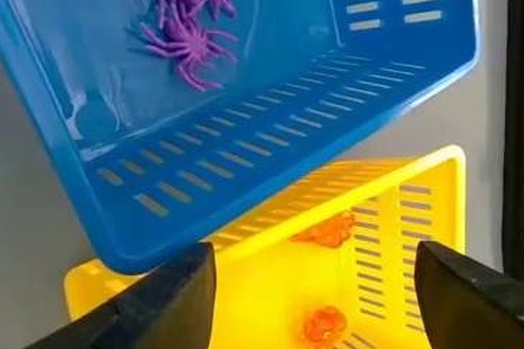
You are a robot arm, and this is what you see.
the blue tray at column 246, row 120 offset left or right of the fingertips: left by 0.019 m
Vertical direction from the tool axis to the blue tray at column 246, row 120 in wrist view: up
